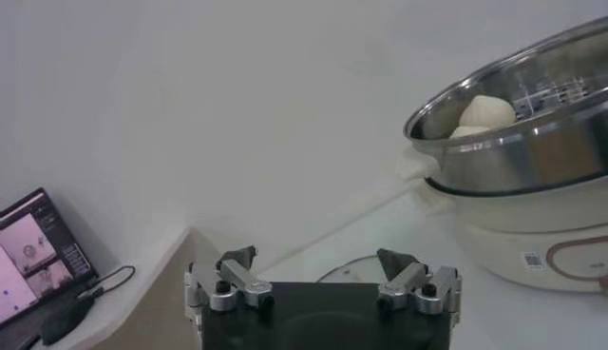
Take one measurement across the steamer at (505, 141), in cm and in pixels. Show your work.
Real span ~ 32.6 cm
Edges: (505, 57), (505, 279)
Span in pixels = 279 - 57 = 222 px
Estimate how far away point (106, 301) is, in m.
0.554
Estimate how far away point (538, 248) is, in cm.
34.3
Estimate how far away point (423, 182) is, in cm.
45.8
